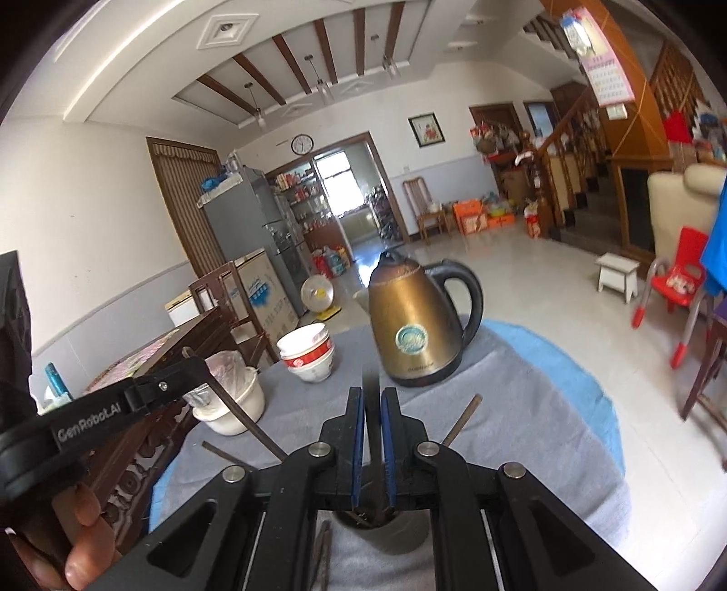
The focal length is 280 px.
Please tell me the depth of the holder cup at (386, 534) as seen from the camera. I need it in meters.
0.197 m.
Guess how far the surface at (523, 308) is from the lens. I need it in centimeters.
164.3 cm.
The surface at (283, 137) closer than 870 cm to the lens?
Yes.
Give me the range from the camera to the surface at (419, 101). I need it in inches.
139.2 in.
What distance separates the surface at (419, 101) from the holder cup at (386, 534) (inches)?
202.7 in.
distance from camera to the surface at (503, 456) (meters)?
0.298 m.
